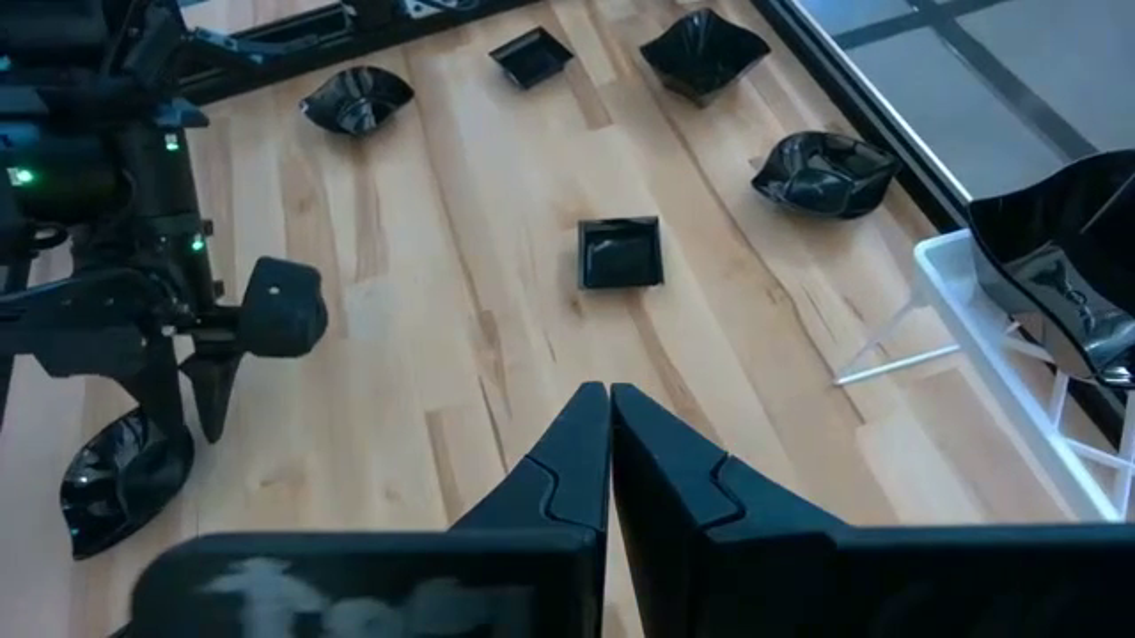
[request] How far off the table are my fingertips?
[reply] 28 cm.
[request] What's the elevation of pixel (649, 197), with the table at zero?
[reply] 0 cm.
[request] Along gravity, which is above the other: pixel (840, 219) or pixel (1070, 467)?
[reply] Pixel (1070, 467).
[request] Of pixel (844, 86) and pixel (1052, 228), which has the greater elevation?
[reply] Pixel (1052, 228).
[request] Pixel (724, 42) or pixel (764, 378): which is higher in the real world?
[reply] Pixel (724, 42).
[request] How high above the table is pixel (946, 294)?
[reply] 15 cm.
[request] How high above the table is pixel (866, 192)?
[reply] 3 cm.
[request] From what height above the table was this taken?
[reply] 38 cm.
